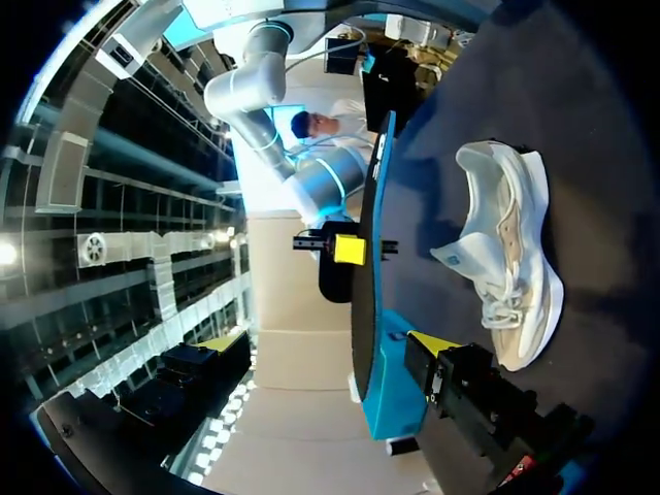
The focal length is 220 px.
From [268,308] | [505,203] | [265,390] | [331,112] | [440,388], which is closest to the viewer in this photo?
[440,388]

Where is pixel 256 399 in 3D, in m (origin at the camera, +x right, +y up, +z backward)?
(-0.796, -1.625, -1.914)

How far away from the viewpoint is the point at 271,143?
1.837 feet

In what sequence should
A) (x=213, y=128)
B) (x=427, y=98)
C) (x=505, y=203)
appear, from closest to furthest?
(x=505, y=203)
(x=427, y=98)
(x=213, y=128)

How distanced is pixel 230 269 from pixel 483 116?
23.343 ft

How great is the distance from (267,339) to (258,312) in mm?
378

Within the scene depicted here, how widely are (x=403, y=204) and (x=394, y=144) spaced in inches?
9.96

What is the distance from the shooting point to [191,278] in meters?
5.087

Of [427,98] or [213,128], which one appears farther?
[213,128]

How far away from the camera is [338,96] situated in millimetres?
2028

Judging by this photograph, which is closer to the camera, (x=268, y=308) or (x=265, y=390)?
(x=265, y=390)

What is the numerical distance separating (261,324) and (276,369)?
0.663 metres

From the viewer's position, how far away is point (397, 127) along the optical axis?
91.2 centimetres

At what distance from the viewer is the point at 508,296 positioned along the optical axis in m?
0.156

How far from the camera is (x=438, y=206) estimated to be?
0.469m

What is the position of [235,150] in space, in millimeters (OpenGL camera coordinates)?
(-824, 909, -1660)

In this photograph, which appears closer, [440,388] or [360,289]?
[440,388]

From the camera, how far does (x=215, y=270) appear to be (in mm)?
6115

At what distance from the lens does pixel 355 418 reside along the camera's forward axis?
1.695 m

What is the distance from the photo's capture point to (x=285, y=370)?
231.0 cm

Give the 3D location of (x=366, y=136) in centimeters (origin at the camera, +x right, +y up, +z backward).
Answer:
(26.4, 80.1, -134.3)

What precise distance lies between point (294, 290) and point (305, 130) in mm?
1848

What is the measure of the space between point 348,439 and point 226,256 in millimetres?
6195
